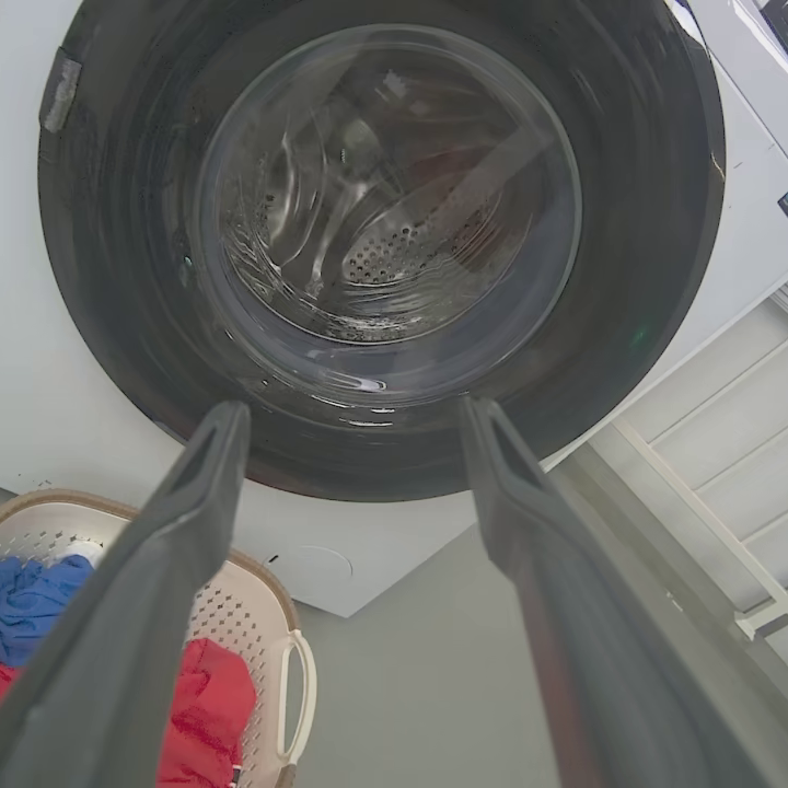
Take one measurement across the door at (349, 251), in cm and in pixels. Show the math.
Real span: about 49.1 cm
Edge pixels: (47, 251), (709, 251)
Apparent span = 709 - 47 = 662 px
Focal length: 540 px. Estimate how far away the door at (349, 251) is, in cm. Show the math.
Distance from the camera = focal length * real span / apparent span = 540 * 49.1 / 662 = 40.1 cm
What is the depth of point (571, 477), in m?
1.773
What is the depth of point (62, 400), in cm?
49.5
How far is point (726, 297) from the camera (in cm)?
48.1
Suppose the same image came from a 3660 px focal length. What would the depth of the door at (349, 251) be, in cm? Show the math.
Distance from the camera = focal length * real span / apparent span = 3660 * 49.1 / 662 = 271.5 cm
